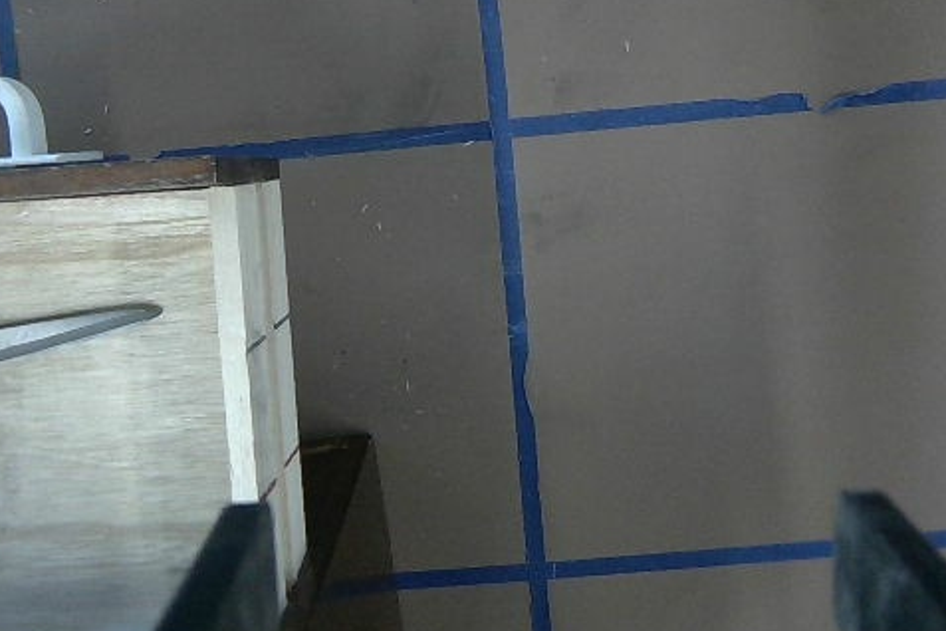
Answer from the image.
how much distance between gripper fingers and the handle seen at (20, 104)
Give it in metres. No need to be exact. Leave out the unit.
0.25
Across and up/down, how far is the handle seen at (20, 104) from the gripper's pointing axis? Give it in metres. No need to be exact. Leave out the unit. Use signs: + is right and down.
(-0.17, -0.07)
